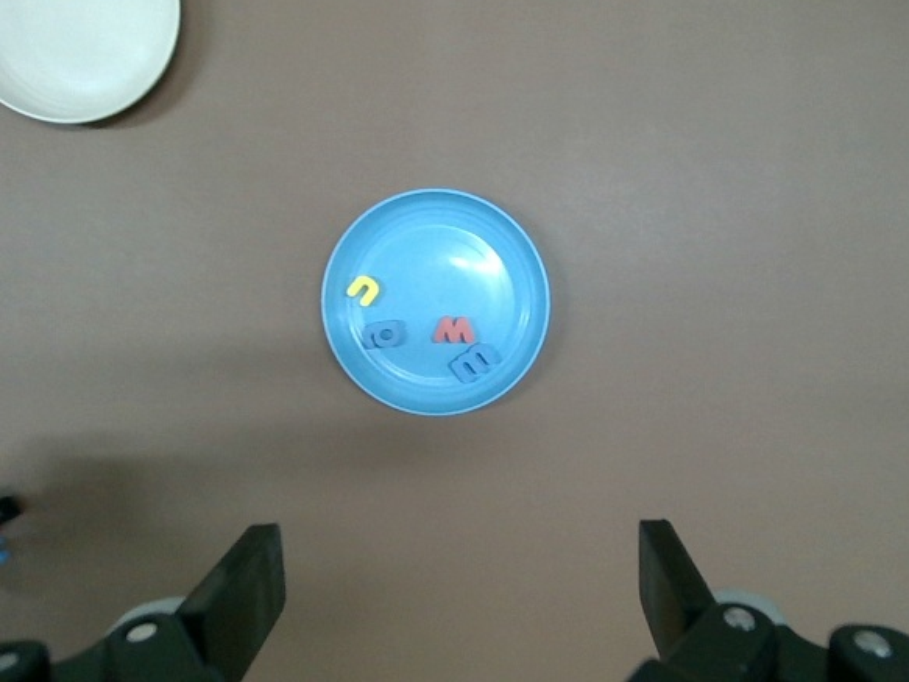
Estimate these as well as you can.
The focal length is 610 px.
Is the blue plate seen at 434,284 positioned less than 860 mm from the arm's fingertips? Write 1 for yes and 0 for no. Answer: 1
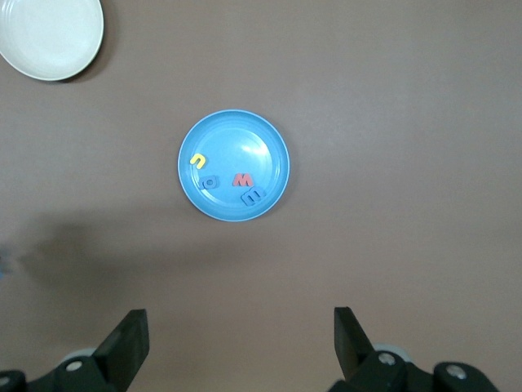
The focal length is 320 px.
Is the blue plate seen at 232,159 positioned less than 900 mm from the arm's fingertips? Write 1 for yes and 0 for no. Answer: 1
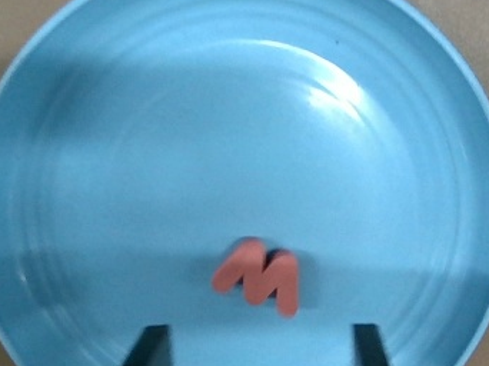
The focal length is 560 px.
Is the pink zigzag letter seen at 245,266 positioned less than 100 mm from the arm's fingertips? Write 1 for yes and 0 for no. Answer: 1
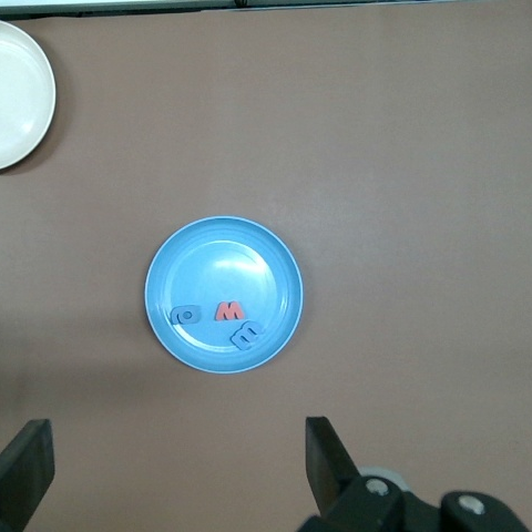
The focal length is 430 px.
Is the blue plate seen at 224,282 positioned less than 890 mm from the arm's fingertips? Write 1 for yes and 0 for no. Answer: 1
